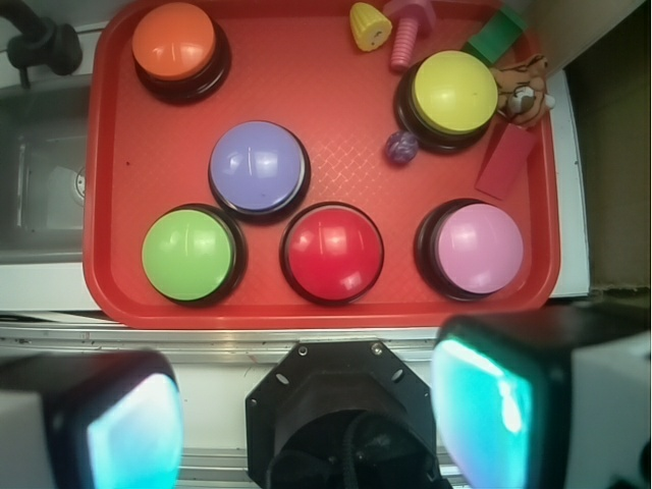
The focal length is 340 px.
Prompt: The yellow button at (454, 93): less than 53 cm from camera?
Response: Yes

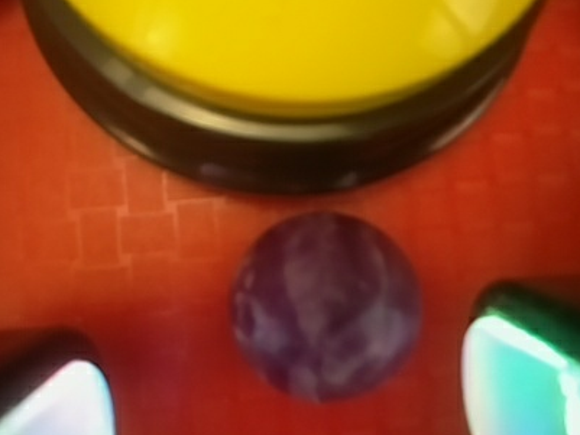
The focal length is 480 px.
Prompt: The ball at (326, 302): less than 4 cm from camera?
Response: No

